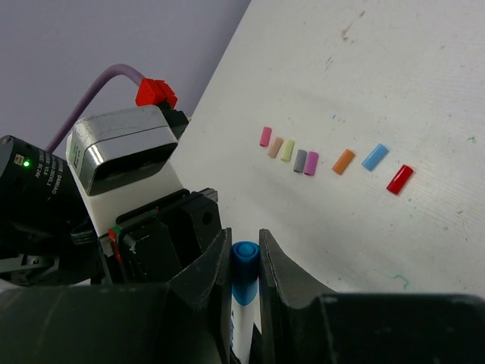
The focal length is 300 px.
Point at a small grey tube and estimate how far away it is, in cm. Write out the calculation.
Position in the image: (298, 167)
Opposite edges: (297, 172), (303, 150)
Span in the image = √((303 - 297)² + (172 - 150)²) = 23 px
True span ≈ 3.1 cm
Distance = focal length · true span / span in the image = 300 · 3.1 / 23 = 40.4 cm
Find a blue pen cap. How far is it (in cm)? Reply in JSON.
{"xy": [245, 252], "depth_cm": 12.9}
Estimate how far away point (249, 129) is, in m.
0.511
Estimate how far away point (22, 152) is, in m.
0.183
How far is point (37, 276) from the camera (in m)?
0.245
